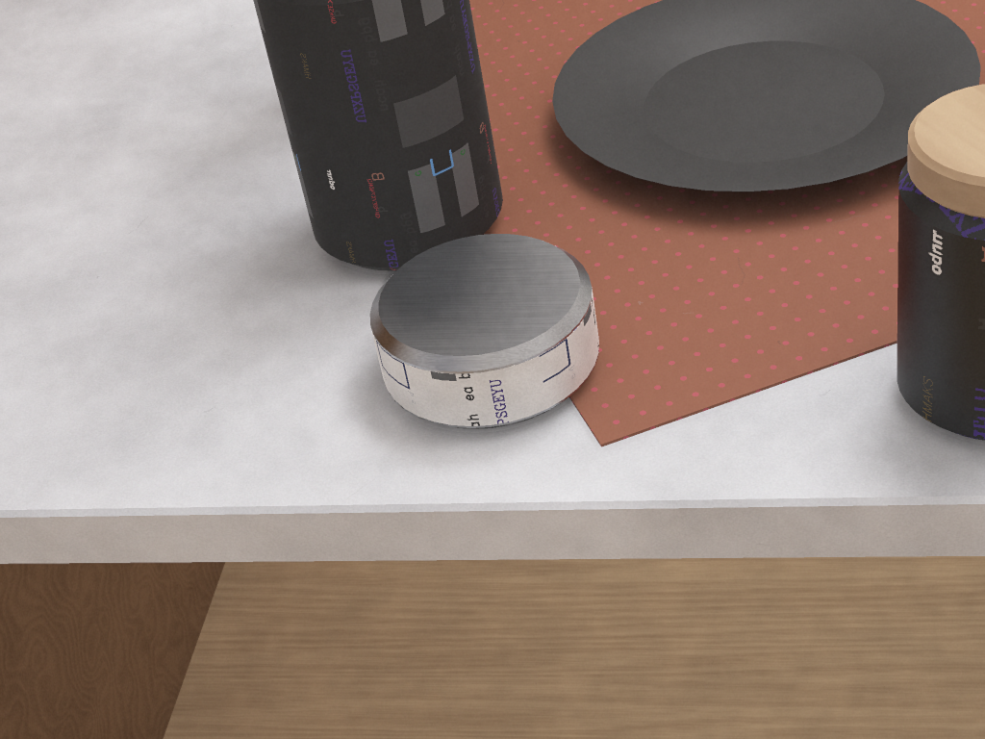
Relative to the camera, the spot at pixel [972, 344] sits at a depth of 0.534 m.
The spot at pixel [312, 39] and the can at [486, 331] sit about 0.134 m from each other.
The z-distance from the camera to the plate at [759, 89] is 0.761 m.
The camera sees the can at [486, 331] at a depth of 0.595 m.
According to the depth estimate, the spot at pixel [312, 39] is 0.625 m from the camera.
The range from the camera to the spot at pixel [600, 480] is 0.577 m.
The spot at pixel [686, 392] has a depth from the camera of 0.606 m.
